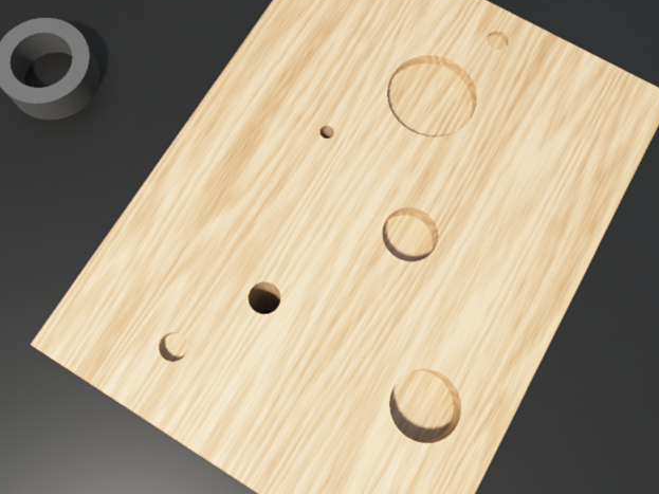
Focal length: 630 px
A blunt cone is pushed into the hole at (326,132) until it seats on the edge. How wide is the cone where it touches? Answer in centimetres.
0.6 centimetres
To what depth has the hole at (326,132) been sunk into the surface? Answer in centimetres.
1.0 centimetres
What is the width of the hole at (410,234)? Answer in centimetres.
2.2 centimetres
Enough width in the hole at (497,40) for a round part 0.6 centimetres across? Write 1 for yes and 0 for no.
1
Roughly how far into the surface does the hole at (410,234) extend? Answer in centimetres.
1.0 centimetres
